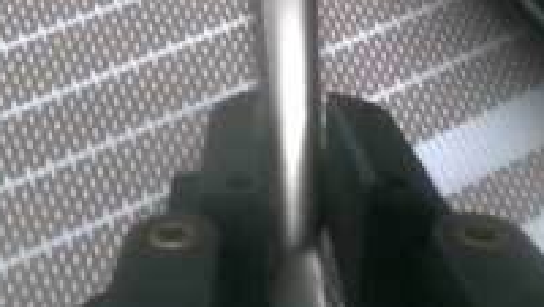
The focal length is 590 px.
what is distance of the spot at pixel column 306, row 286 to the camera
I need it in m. 0.09 m
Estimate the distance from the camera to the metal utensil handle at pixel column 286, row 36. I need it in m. 0.10 m
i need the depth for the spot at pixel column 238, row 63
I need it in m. 0.11 m
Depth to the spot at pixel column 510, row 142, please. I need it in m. 0.12 m
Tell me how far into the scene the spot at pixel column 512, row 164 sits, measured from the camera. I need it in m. 0.12 m
